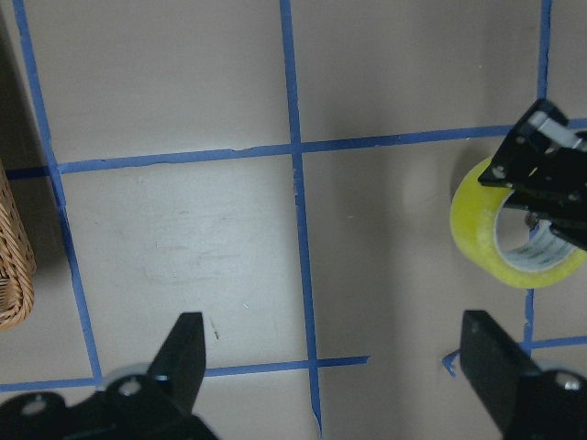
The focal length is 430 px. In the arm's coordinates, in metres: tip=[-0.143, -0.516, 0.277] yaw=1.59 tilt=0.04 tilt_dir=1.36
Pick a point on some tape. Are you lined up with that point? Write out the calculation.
Tape: pixel (547, 260)
Going straight down, the gripper lands at: (308, 199)
Offset right in the image ≈ 0.193 m
Offset up in the image ≈ -0.042 m
Image right, in the arm's axes = (cos(yaw), sin(yaw)) = (cos(1.59), sin(1.59)) = (-0.019, 1.000)
Image up, in the arm's axes = (-sin(yaw), cos(yaw)) = (-1.000, -0.019)
Move = offset right × image right + offset up × image up = 0.193 × (-0.019, 1.000) + (-0.042) × (-1.000, -0.019) = (0.038, 0.194) m
Goal = tip + move = (-0.143, -0.516) + (0.038, 0.194) = (-0.105, -0.322) m
Length of the move = √(0.038² + 0.194²) = 0.198 m
Lined up (within 0.02 m)? 0.198 ≥ 0.02, so no
